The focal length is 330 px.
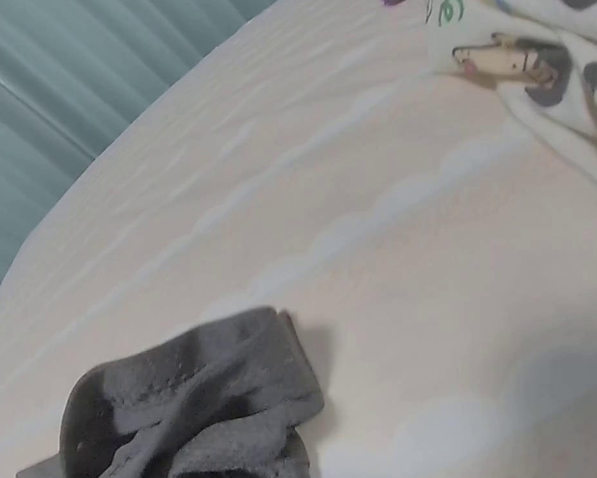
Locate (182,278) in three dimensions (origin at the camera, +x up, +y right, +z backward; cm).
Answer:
(-1.9, -5.9, -16.5)

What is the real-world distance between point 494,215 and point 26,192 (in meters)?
1.665

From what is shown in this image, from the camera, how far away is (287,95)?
25.3 centimetres

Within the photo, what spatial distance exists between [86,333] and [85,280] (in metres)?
0.087

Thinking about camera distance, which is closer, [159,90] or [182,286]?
[182,286]

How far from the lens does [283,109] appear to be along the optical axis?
23.9cm

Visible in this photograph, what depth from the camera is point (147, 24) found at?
1.022 meters

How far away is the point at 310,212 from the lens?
0.145 metres

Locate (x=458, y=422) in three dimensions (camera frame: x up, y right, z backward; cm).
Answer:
(-3.8, 3.8, -6.7)

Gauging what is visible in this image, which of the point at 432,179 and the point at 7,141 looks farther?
the point at 7,141

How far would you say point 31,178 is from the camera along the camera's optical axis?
1.163 metres

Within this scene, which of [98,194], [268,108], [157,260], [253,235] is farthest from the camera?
[98,194]

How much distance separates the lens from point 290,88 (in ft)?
0.856

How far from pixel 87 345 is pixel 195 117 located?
0.303 metres

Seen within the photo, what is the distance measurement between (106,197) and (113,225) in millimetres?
153

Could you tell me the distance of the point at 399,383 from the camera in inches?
3.14

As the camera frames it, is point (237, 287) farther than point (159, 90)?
No

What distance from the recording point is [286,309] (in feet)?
0.375

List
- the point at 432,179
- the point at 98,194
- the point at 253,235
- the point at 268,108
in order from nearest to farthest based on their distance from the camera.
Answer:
the point at 432,179
the point at 253,235
the point at 268,108
the point at 98,194

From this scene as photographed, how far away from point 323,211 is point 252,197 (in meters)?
0.053

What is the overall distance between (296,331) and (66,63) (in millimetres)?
1380

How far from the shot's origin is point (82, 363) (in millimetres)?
166

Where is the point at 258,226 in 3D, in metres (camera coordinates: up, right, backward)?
(0.006, -0.018, -0.159)
